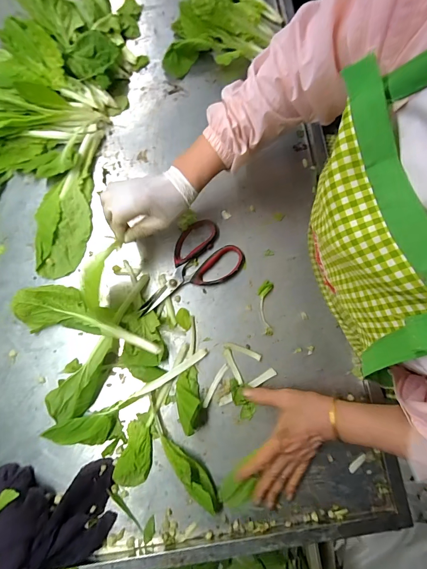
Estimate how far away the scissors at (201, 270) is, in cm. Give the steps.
Edges: (219, 231), (140, 311)
Actual size parallel to the image plane ≈ 17.9 cm
Size in the image = √((219 − 140)² + (311 − 231)²) = 112 px
Focal length ≈ 320 px
Depth = focal length × actual size ÷ size in the image = 320 × 17.9 ÷ 112 = 51.1 cm
